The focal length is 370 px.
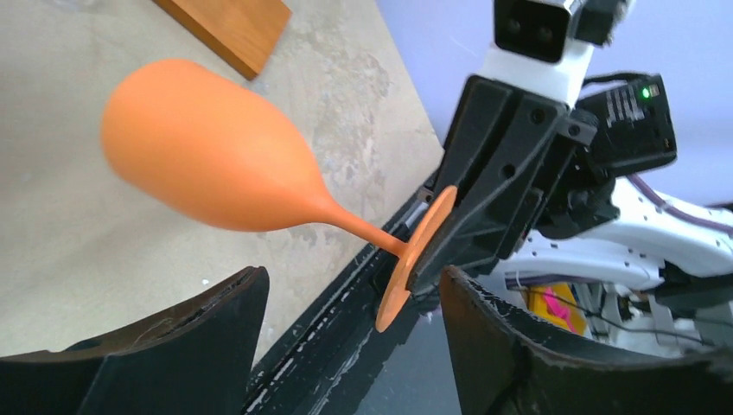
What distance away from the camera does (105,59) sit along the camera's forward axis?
31.8 centimetres

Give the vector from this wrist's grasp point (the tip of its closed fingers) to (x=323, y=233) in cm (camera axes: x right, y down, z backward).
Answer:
(-5.3, 0.4, -32.0)

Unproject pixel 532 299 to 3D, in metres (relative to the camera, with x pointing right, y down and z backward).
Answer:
(0.378, 0.208, -0.869)

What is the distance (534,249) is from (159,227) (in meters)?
0.41

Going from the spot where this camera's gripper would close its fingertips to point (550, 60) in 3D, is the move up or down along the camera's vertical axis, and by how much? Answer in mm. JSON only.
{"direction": "up", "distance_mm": 105}

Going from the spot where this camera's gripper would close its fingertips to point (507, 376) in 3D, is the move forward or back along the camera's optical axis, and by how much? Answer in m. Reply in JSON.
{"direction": "back", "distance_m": 0.070}

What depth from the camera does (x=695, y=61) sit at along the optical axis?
0.52 m

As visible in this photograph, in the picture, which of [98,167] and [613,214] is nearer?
[98,167]

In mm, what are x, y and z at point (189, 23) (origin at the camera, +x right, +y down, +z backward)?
(-184, -189, -371)

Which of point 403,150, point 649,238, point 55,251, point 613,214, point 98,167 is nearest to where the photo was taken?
point 55,251

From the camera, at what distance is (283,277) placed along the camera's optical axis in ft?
1.35

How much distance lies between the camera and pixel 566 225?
0.32 m

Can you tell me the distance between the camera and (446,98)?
0.71 m

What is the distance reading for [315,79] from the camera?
509 mm

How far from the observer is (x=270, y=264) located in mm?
401

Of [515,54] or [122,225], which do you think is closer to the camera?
[515,54]

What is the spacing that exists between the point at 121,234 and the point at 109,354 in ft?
0.95

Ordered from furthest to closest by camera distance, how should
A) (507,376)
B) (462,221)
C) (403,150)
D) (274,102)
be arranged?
(403,150), (274,102), (462,221), (507,376)

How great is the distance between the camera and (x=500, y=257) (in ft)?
0.78

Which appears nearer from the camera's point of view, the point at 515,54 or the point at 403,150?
the point at 515,54

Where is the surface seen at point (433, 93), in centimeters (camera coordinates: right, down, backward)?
(11.9, -22.8, -72.1)

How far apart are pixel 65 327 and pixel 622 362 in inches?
13.45

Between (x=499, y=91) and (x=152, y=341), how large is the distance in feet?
0.64

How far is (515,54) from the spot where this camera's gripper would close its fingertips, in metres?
0.15

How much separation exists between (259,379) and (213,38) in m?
0.35

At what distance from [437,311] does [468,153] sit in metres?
0.45

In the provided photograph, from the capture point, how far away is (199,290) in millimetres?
341
